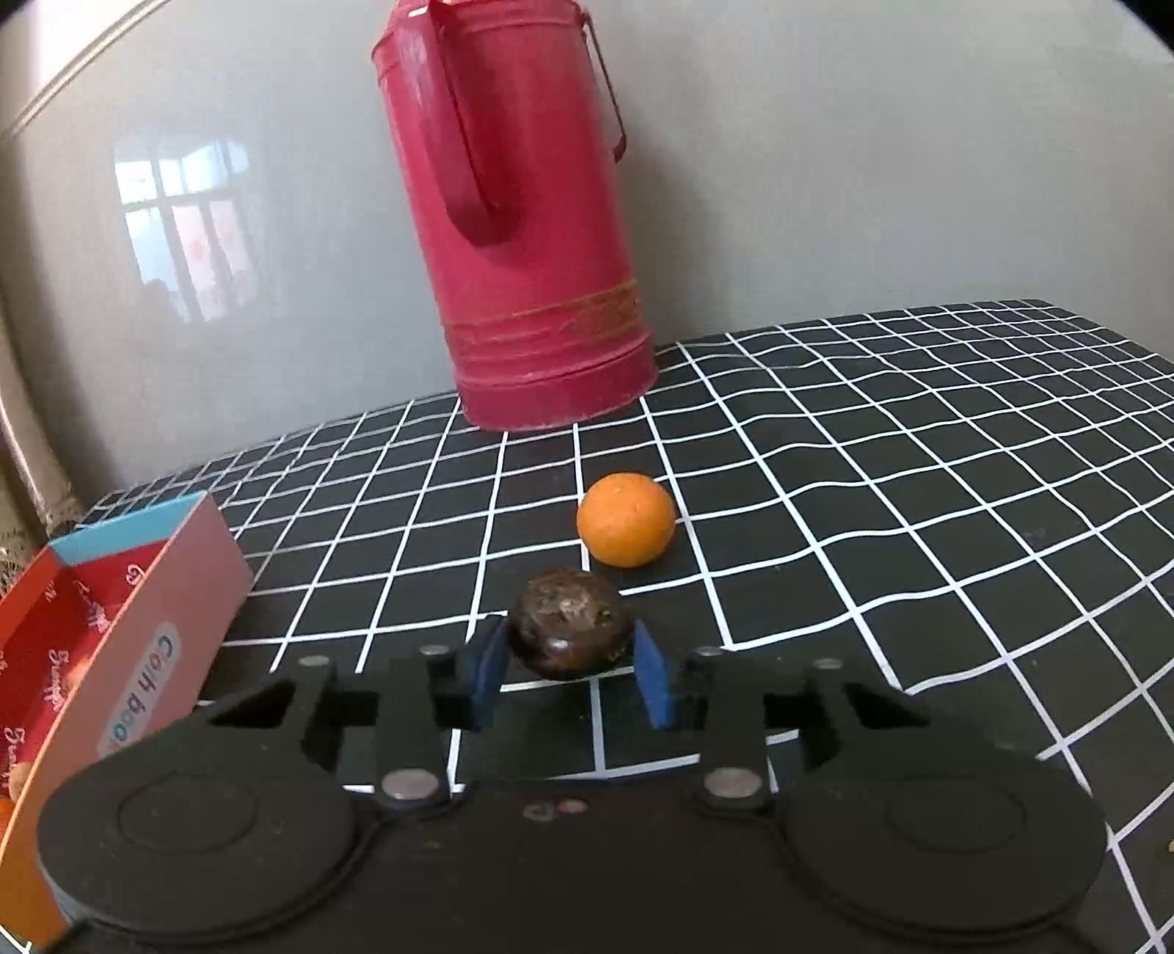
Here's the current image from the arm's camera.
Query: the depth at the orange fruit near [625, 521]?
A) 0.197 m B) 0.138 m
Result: A
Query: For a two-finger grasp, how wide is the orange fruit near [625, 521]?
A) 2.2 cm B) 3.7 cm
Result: B
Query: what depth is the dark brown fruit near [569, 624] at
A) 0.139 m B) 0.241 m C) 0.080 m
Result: A
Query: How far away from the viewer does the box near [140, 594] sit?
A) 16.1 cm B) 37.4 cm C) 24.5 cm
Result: A
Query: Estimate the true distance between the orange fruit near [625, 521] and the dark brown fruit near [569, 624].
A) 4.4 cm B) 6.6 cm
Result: B
